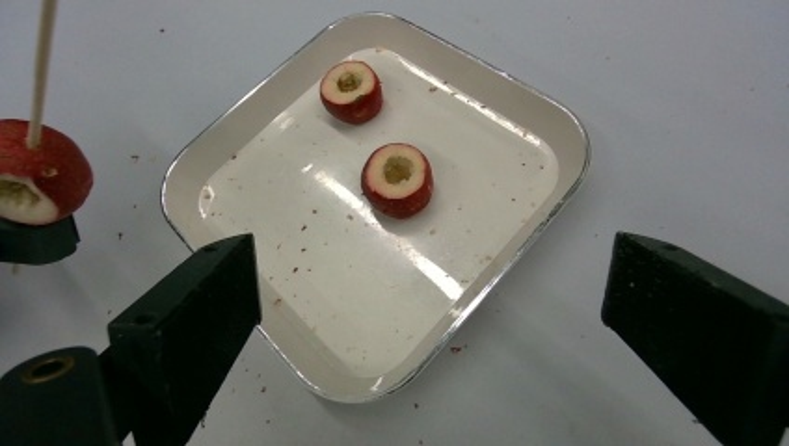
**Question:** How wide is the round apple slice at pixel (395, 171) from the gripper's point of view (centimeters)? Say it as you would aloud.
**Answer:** Three centimetres

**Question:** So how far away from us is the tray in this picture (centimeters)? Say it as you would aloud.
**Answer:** Seventeen centimetres

